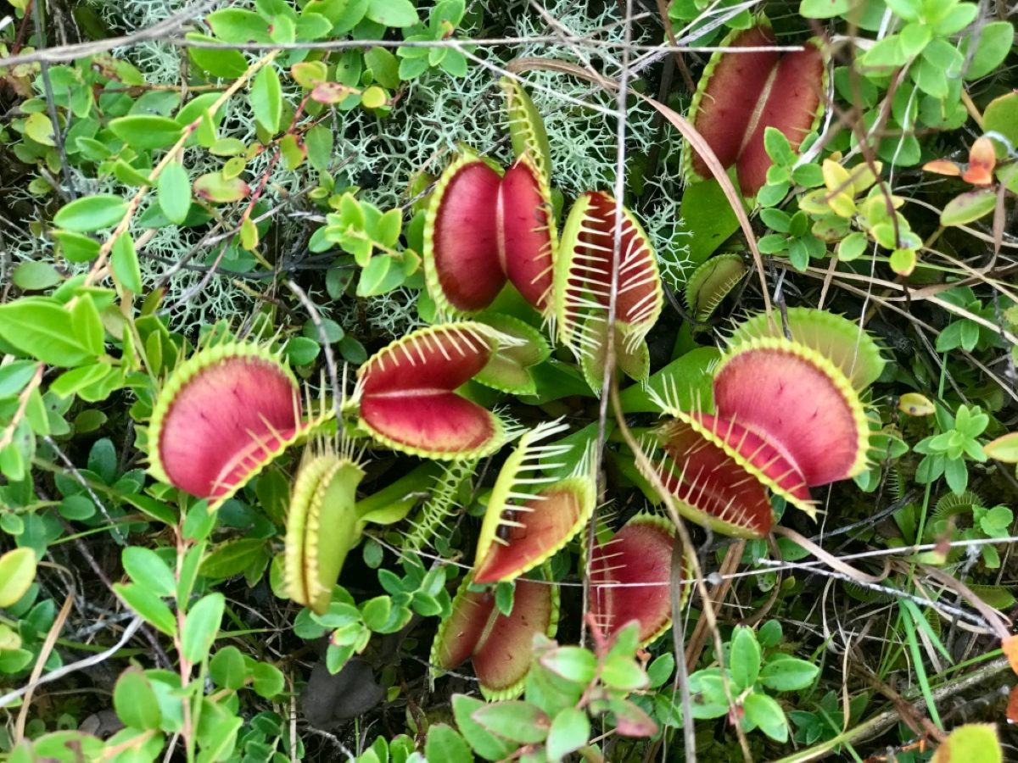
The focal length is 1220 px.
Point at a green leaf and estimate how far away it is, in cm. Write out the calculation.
Location: (514, 721)
Opposite edges: (470, 713), (548, 728)
Span in pixels = sqrt((548 - 470)^2 + (728 - 713)^2) = 79 px
Actual span ≈ 1.3 cm
Distance = focal length * actual span / span in pixels = 1220 * 1.3 / 79 = 20.1 cm
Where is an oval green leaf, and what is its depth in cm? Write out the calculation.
Location: (91, 213)
Opposite edges: (53, 220), (126, 205)
Span in pixels = sqrt((126 - 53)^2 + (220 - 205)^2) = 75 px
Actual span ≈ 1.4 cm
Distance = focal length * actual span / span in pixels = 1220 * 1.4 / 75 = 22.8 cm
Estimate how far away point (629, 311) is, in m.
0.25
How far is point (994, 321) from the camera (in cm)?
26.0
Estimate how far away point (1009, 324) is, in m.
0.26
